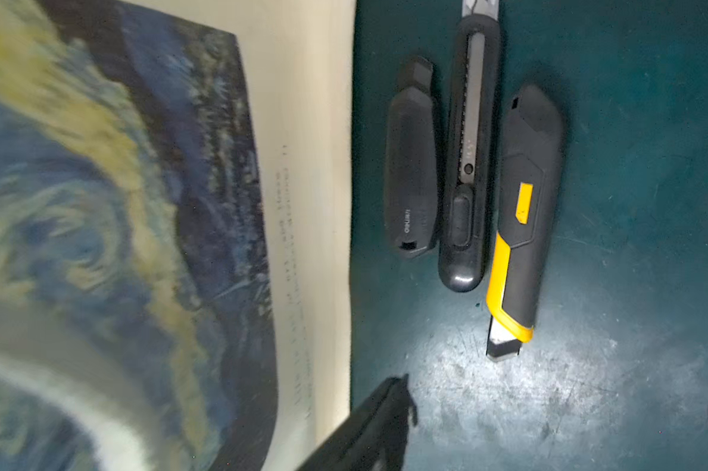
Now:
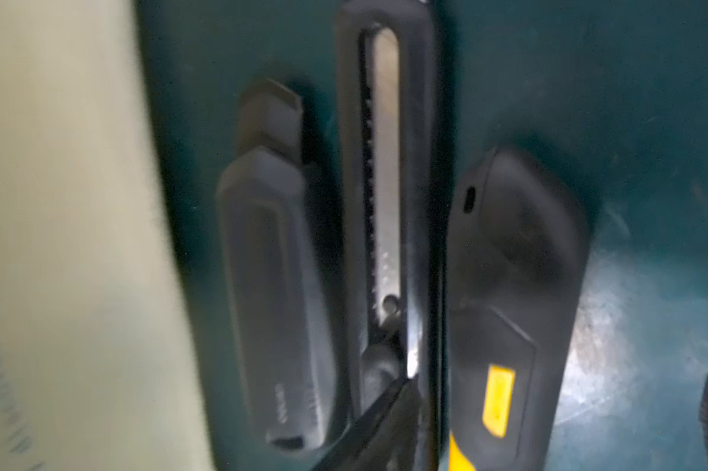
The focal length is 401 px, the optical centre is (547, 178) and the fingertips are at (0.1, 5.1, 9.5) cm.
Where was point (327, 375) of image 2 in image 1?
[433, 209]
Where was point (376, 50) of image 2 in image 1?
[473, 41]
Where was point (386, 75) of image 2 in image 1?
[477, 53]
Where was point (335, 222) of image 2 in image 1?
[442, 127]
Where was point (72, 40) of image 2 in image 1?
[325, 36]
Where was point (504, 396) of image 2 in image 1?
[527, 200]
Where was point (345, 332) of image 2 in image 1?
[444, 185]
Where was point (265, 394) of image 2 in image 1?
[399, 215]
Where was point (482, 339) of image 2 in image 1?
[518, 170]
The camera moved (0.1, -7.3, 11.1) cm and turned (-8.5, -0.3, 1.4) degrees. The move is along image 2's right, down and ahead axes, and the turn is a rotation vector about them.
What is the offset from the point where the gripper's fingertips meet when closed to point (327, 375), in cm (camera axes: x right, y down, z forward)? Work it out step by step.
Same point in image 1: (433, 209)
Lens distortion: small
Without the rotation = (433, 209) rotated by (8.5, 0.3, -1.4) degrees = (435, 152)
Disparity in y = 152 - 375 = -223 px
Pixels from centre = 152 - 178 = -26 px
Depth = (focal length * move down - pixels from centre * move ahead) / disparity = (401 * (-7.3) - (-26) * 11.1) / (-223) = (-2927.3 - (-288.6)) / (-223) = -2638.7 / (-223) = 11.8 cm
Right of the camera ~ -6.5 cm
Down from the camera ~ 5.4 cm
Offset = (right, down, depth) - fingertips = (-6.5, 5.4, 11.8) - (0.1, 5.1, 9.5) = (-6.6, 0.3, 2.3) cm
Would the fingertips close on that exact spot? no
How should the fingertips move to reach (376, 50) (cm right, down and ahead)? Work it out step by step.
Same point in image 1: (473, 41)
Lens distortion: small
Without the rotation = (473, 41) rotated by (8.5, 0.3, -1.4) degrees = (466, -27)
Disparity in x = 466 - 376 = 90 px
Pixels from centre = 466 - 547 = -81 px
Depth = (focal length * move right - pixels from centre * move ahead) / disparity = (401 * 0.1 - (-81) * 11.1) / 90 = (40.1 - (-899.1)) / 90 = 939.2 / 90 = 10.4 cm
Right of the camera ~ -4.4 cm
Down from the camera ~ -3.1 cm
Offset = (right, down, depth) - fingertips = (-4.4, -3.1, 10.4) - (0.1, 5.1, 9.5) = (-4.5, -8.2, 0.9) cm
Would the fingertips close on that exact spot? no
